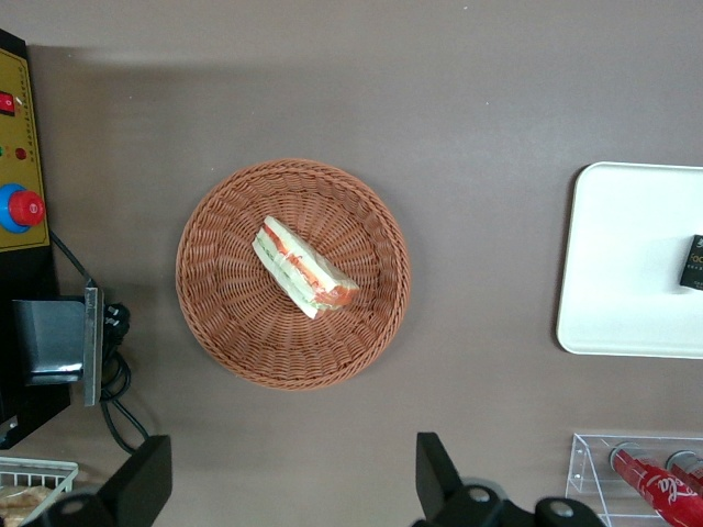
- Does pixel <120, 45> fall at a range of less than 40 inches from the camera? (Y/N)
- Y
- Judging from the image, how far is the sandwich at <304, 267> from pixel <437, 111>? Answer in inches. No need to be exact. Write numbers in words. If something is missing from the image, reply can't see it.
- Eleven inches
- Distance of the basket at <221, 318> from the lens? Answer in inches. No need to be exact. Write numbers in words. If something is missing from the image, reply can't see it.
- Twenty-two inches
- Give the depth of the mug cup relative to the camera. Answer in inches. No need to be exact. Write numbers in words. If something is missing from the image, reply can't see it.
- can't see it
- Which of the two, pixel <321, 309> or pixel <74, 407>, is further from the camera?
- Pixel <74, 407>
